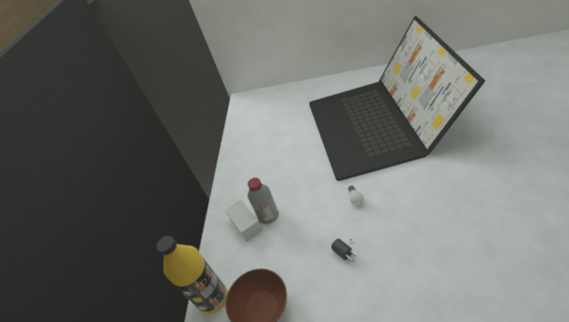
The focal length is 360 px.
i need the depth for the plug at pixel (342, 249)
I need it in millimeters.
741
In this image, is the bulb at pixel (355, 196) over 1000 millimeters away from the camera?
Nope
For the bowl at pixel (256, 297) and the point at (156, 252), which is farther from the camera?
point at (156, 252)
The block at pixel (243, 220) is how far from the camera (millimeters)?
838
